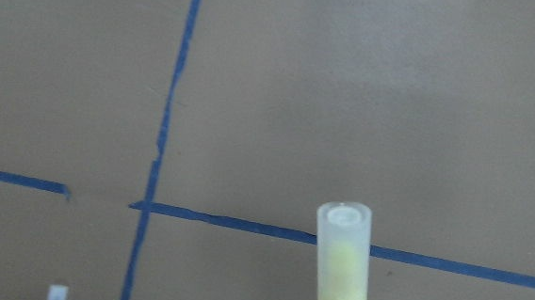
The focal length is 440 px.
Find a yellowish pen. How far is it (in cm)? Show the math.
Pixel: (344, 222)
Edges: (317, 292), (366, 292)
Apparent span = 366 − 317 = 49 px
Physical span ≈ 2.1 cm
Depth = focal length × physical span / apparent span = 440 × 2.1 / 49 = 18.9 cm
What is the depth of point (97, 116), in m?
0.44
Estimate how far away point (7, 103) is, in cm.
45.1
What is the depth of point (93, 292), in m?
0.41
